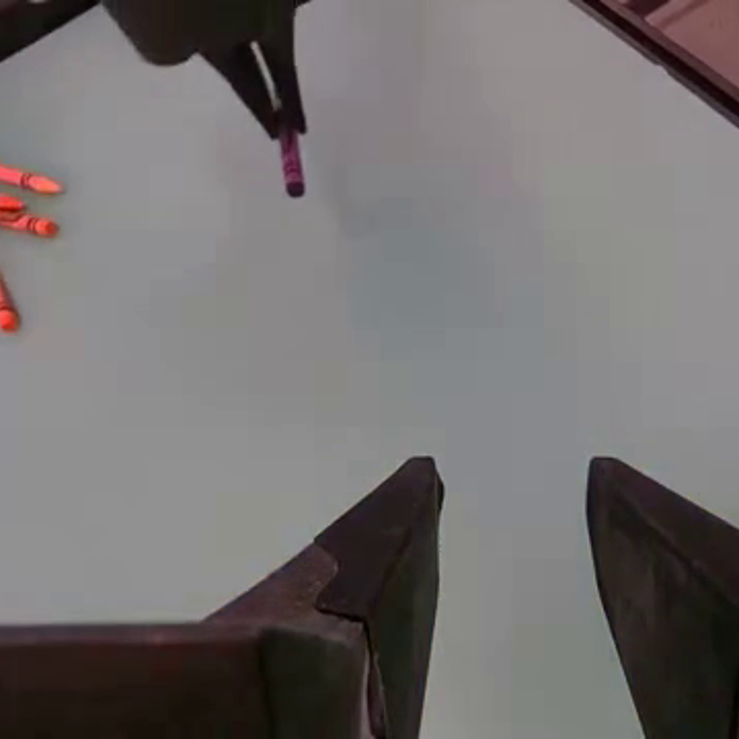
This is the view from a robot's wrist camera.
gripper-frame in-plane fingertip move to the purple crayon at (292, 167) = left: 8.5 cm, then up: 4.1 cm
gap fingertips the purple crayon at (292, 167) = 24.5 cm
